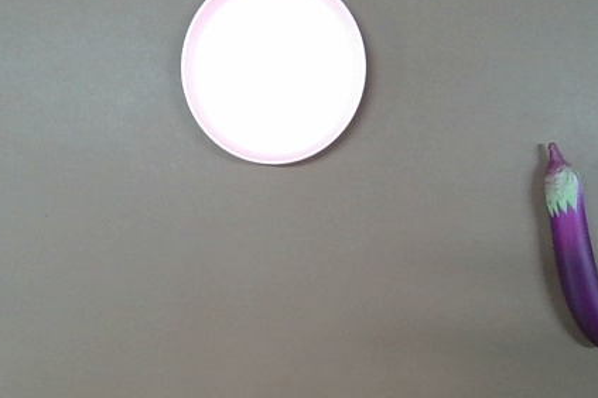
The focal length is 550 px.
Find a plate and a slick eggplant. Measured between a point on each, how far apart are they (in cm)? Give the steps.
Plate: at (273, 55), depth ≈ 59.5 cm
Slick eggplant: at (578, 273), depth ≈ 60.6 cm
Offset across the image ≈ 41.3 cm
Depth offset = 60.6 − 59.5 = 1.1 cm
Straight-line distance = √(offset across the image² + depth offset²) = √(41.3² + 1.1²) = 41.3 cm
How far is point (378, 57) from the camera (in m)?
0.596
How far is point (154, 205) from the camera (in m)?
0.645
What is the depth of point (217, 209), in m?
0.642
